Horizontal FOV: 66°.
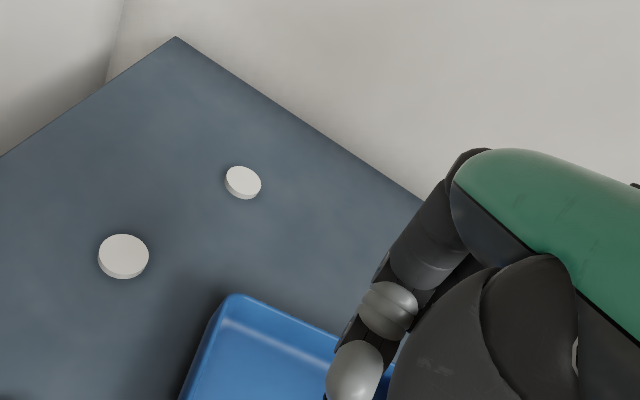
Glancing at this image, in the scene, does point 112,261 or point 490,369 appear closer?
point 490,369

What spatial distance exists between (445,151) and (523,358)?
1.122 feet

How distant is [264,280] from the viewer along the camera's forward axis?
0.314 metres

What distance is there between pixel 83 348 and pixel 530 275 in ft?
0.725

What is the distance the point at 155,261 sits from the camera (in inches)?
11.25

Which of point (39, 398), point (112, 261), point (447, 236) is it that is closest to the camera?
point (447, 236)

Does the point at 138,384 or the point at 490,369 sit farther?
the point at 138,384

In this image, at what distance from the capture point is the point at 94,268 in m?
0.266

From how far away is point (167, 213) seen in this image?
0.310 meters

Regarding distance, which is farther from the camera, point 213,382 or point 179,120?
point 179,120

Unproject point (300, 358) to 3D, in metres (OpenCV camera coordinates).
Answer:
(-0.011, 0.093, 0.289)

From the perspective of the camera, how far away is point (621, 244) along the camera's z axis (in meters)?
0.082

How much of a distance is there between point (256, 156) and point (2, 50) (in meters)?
0.177

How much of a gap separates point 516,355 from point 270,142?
0.327 meters

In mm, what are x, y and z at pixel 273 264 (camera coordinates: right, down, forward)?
(-31, 43, 325)

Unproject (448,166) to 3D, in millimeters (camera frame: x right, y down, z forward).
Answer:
(110, -29, 422)

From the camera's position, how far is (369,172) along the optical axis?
437 millimetres

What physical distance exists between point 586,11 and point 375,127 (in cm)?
17.2

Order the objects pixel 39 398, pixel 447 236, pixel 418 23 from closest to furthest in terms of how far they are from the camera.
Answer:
1. pixel 447 236
2. pixel 39 398
3. pixel 418 23

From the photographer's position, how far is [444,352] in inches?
3.85

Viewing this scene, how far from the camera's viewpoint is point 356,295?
343 mm

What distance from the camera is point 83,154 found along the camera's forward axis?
0.306m

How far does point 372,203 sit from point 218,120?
142 millimetres
